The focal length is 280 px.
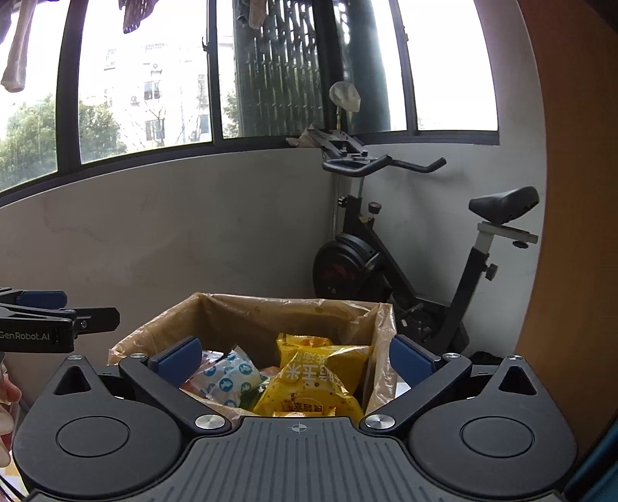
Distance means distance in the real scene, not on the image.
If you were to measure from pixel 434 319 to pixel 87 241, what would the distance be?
1.381 m

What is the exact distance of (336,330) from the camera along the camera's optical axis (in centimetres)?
36.2

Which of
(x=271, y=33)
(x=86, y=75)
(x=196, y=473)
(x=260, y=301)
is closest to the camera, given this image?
(x=196, y=473)

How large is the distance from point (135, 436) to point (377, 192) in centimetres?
149.1

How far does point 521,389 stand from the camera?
0.203ft

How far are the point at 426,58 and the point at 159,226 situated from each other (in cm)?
149.6

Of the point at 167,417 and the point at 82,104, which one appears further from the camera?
the point at 82,104

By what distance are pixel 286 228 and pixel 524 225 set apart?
1104 mm

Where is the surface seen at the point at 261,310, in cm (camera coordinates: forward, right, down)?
(39.9, -4.7, 5.7)

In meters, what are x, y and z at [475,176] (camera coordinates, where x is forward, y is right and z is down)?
(0.928, 0.708, -0.366)

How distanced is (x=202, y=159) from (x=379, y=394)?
47.13 inches

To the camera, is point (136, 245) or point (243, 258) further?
point (243, 258)

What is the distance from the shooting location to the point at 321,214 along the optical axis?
5.169 ft

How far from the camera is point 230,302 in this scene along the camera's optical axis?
420 mm

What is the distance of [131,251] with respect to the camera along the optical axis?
41.99 inches

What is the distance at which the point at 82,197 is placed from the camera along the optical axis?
2.925 ft

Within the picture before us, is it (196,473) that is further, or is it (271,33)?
(271,33)

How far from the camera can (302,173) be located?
4.760 feet

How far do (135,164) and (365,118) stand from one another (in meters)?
1.263

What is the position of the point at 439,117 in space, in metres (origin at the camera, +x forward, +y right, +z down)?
(1.118, 0.692, -0.729)

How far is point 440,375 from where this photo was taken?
0.241ft

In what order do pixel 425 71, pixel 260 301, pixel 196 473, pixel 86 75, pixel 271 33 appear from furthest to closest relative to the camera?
pixel 271 33 > pixel 425 71 > pixel 86 75 > pixel 260 301 > pixel 196 473

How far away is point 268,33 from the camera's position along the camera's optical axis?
52.70 inches
